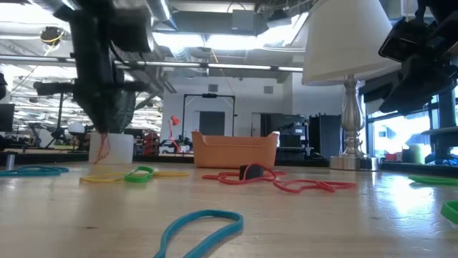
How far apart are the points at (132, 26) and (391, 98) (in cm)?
41.3
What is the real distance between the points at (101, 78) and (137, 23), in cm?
11.1
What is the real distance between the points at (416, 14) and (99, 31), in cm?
48.2
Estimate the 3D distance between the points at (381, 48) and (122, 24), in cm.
42.2
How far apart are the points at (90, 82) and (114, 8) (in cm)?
13.3
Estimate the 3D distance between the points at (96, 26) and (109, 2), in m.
0.05
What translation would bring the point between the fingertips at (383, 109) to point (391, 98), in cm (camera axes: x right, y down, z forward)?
0.8, -1.4, -0.6
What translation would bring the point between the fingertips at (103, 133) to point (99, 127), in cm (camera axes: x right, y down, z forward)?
0.1, -1.2, -1.4
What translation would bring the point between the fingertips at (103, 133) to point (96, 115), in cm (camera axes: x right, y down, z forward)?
-0.4, -3.5, -1.8
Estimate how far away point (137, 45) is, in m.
0.41
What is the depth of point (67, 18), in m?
0.39
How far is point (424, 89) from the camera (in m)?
0.31
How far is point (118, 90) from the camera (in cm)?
42.9
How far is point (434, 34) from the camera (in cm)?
28.1
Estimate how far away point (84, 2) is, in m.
0.39
